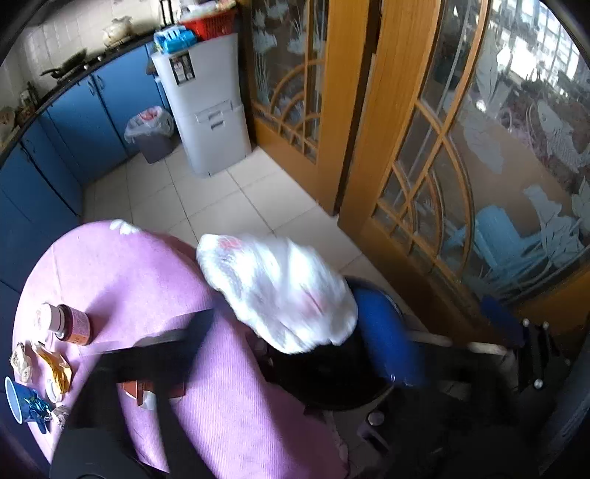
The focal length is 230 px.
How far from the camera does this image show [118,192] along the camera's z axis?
108.3 cm

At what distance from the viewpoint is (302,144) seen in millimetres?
841

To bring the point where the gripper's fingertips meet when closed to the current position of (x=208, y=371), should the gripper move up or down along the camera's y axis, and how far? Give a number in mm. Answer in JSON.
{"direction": "down", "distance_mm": 86}

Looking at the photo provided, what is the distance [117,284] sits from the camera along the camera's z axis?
0.20 meters

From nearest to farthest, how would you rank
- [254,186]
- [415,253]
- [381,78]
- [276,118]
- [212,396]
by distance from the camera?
[212,396] → [381,78] → [415,253] → [276,118] → [254,186]

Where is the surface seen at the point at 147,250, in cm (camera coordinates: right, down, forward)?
(-17.3, 1.5, 22.7)

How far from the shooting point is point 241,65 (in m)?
0.84

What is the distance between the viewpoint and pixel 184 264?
223mm

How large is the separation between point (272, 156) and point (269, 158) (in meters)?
0.04

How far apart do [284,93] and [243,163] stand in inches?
19.32

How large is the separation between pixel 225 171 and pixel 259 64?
579 millimetres

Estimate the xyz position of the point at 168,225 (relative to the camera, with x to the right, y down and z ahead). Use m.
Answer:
(-0.594, -0.056, 0.958)

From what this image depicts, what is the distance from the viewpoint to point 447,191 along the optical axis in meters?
0.43

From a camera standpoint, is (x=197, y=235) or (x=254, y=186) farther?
(x=254, y=186)

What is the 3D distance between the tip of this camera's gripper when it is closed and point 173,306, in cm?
14.1

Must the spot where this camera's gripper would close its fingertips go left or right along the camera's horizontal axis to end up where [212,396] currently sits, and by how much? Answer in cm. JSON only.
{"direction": "left", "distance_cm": 7.2}

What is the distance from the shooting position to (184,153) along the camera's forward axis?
1.23 metres

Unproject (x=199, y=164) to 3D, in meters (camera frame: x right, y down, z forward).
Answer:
(-0.480, -0.368, 1.041)

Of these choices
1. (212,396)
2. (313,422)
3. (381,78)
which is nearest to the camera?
(212,396)

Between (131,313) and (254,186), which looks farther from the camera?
(254,186)

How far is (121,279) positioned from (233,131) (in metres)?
0.98

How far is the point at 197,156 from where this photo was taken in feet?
3.28

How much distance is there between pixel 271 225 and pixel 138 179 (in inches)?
36.97

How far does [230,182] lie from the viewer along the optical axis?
3.561 feet

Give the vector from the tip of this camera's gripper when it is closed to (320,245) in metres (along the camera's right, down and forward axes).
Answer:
(0.106, -0.003, 0.774)

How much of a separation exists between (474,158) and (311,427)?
0.55 m
